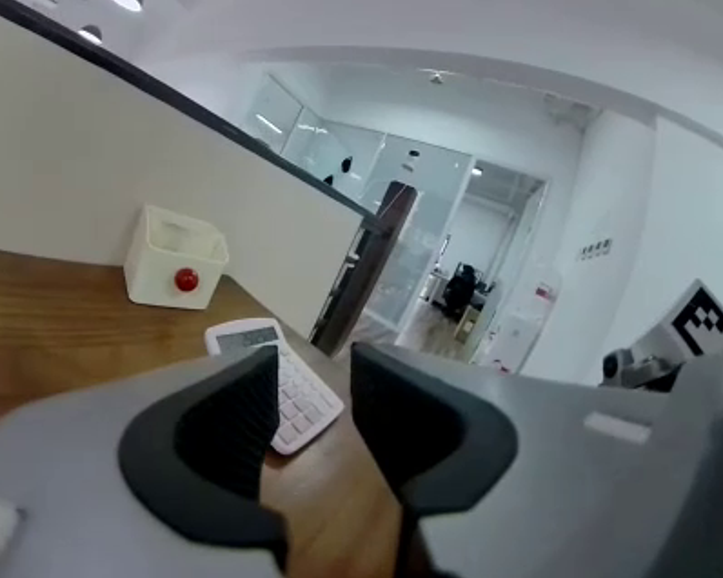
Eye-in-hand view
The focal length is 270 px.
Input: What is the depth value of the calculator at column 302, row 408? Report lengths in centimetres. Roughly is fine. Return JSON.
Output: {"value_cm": 28}
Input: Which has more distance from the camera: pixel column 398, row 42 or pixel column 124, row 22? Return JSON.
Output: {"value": "pixel column 124, row 22"}
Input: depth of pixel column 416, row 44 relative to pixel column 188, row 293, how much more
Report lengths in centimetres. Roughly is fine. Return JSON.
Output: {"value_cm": 95}
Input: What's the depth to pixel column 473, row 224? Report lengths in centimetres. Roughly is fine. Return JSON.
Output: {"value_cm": 393}
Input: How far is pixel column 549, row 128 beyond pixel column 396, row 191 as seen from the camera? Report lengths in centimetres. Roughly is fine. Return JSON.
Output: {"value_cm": 104}
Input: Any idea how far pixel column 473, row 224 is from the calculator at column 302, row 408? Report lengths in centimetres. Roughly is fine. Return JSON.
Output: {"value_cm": 417}
